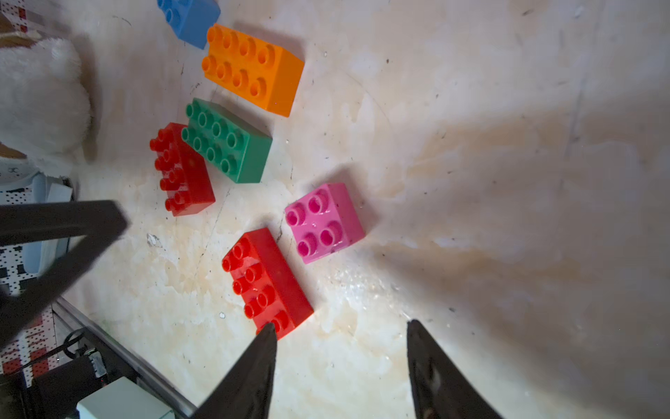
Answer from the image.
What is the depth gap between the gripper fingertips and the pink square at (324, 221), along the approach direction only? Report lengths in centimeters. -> Approx. 4.3 centimeters.
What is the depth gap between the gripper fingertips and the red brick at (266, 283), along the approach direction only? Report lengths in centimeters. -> Approx. 5.1 centimeters.
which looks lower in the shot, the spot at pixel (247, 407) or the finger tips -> The spot at pixel (247, 407) is lower in the shot.
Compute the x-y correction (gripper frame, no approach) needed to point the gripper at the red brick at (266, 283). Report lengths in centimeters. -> To line the gripper up with the red brick at (266, 283) in its own frame, it should move 4.6 centimeters left and 2.0 centimeters down.
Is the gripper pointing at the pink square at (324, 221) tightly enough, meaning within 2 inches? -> yes
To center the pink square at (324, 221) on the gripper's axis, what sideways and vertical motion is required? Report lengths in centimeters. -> Move the gripper 0.7 centimeters left and 2.7 centimeters up.
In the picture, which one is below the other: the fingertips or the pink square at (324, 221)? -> In the picture, the fingertips are below the pink square at (324, 221).
